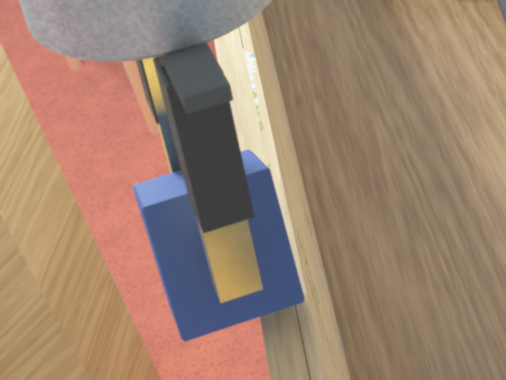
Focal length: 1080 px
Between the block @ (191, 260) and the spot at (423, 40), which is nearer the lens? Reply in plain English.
The block @ (191, 260) is nearer.
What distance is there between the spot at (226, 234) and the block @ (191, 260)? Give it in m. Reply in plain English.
Approximately 0.031 m.
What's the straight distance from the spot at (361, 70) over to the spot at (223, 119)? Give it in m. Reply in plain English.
approx 0.623 m
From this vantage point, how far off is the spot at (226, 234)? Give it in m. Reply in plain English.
It's roughly 0.361 m from the lens.
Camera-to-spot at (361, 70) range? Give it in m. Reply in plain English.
About 0.932 m from the camera.
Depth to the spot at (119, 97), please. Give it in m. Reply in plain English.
Estimated at 2.350 m.
